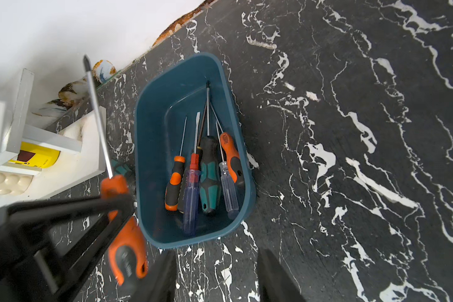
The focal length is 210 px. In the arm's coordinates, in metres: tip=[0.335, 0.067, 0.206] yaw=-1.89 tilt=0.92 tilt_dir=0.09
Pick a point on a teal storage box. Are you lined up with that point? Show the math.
Teal storage box: pixel (173, 95)
Where the gripper would land if it went straight down: (289, 239)
Error right in the picture ~ -0.175 m
Error up in the picture ~ 0.218 m
Picture right, in the arm's axes = (cos(yaw), sin(yaw)) = (cos(-1.89), sin(-1.89)) = (-0.314, -0.949)
Picture up, in the arm's axes = (-sin(yaw), cos(yaw)) = (0.949, -0.314)
Move = error right * picture right + error up * picture up = -0.175 * (-0.314, -0.949) + 0.218 * (0.949, -0.314) = (0.262, 0.098) m
Target = tip + move = (0.335, 0.067) + (0.262, 0.098) = (0.597, 0.165) m
Distance to move = sqrt(0.262**2 + 0.098**2) = 0.280 m
Lined up (within 0.02 m)? 0.280 >= 0.02, so no
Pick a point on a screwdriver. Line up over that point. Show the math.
Screwdriver: pixel (173, 188)
Where the gripper would land if it went straight down: (289, 239)
Error right in the picture ~ -0.162 m
Error up in the picture ~ 0.062 m
Picture right, in the arm's axes = (cos(yaw), sin(yaw)) = (cos(-1.89), sin(-1.89)) = (-0.314, -0.949)
Picture up, in the arm's axes = (-sin(yaw), cos(yaw)) = (0.949, -0.314)
Move = error right * picture right + error up * picture up = -0.162 * (-0.314, -0.949) + 0.062 * (0.949, -0.314) = (0.110, 0.134) m
Target = tip + move = (0.335, 0.067) + (0.110, 0.134) = (0.445, 0.201) m
Distance to move = sqrt(0.110**2 + 0.134**2) = 0.173 m
Lined up before the move (within 0.02 m)? 0.173 >= 0.02, so no
